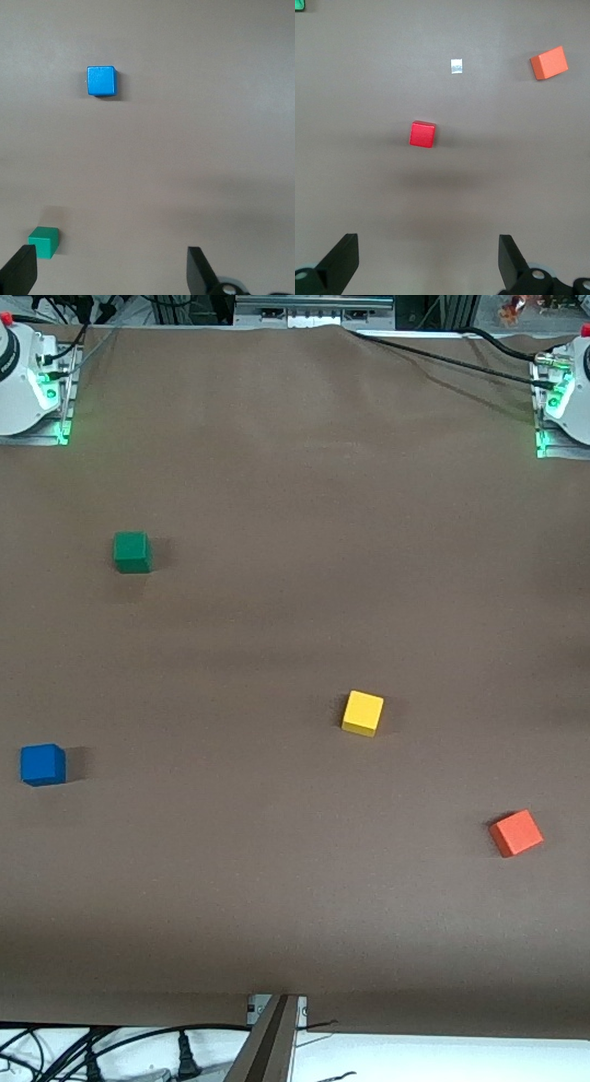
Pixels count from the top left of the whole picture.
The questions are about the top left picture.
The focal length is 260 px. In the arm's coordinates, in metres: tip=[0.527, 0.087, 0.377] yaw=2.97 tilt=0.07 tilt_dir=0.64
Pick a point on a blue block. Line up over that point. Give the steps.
Blue block: pixel (101, 81)
Going straight down, the gripper lands at: (133, 157)
Offset right in the picture ≈ -0.054 m
Offset up in the picture ≈ 0.149 m
Picture right, in the arm's axes = (cos(yaw), sin(yaw)) = (cos(2.97), sin(2.97)) = (-0.985, 0.171)
Picture up, in the arm's axes = (-sin(yaw), cos(yaw)) = (-0.171, -0.985)
Move = offset right × picture right + offset up × picture up = -0.054 × (-0.985, 0.171) + 0.149 × (-0.171, -0.985) = (0.028, -0.156) m
Goal = tip + move = (0.527, 0.087) + (0.028, -0.156) = (0.555, -0.069) m
Length of the move = √(0.028² + (-0.156)²) = 0.158 m
Already lined up (within 0.02 m)? 0.158 ≥ 0.02, so no
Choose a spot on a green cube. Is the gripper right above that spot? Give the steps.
Green cube: pixel (43, 241)
Going straight down, the gripper lands at: (133, 157)
Offset right in the picture ≈ -0.192 m
Offset up in the picture ≈ -0.173 m
Picture right, in the arm's axes = (cos(yaw), sin(yaw)) = (cos(2.97), sin(2.97)) = (-0.985, 0.171)
Picture up, in the arm's axes = (-sin(yaw), cos(yaw)) = (-0.171, -0.985)
Move = offset right × picture right + offset up × picture up = -0.192 × (-0.985, 0.171) + (-0.173) × (-0.171, -0.985) = (0.219, 0.138) m
Goal = tip + move = (0.527, 0.087) + (0.219, 0.138) = (0.746, 0.225) m
Length of the move = √(0.219² + 0.138²) = 0.259 m
Lined up (within 0.02 m)? 0.259 ≥ 0.02, so no
